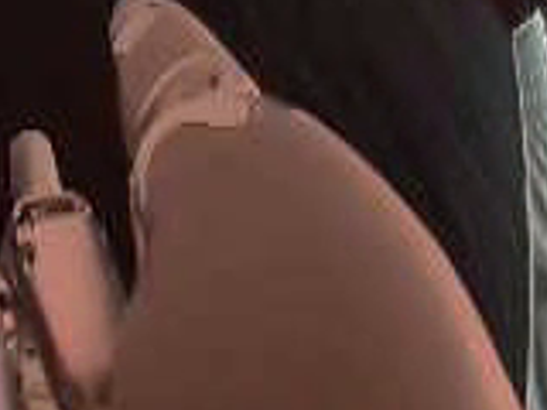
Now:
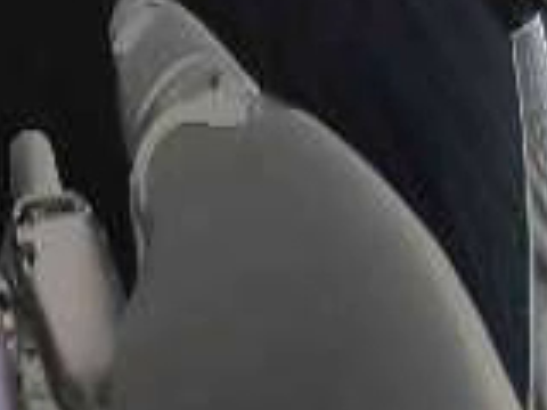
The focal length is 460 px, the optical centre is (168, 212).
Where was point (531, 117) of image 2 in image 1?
[532, 114]
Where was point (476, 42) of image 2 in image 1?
[478, 40]
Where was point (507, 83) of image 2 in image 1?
[508, 81]
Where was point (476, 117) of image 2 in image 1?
[477, 115]
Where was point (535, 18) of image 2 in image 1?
[535, 14]
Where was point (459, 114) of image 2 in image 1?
[460, 112]
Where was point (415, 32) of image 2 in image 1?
[416, 29]
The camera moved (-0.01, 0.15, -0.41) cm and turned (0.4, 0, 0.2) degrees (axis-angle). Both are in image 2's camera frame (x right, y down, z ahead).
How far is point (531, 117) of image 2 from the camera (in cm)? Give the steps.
In image 1: (532, 114)
Lens distortion: too large to triangulate
Depth by eye: about 182.1 cm
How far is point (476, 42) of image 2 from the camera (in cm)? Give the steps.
In image 1: (478, 40)
Lens distortion: too large to triangulate
Depth by eye: about 178.0 cm
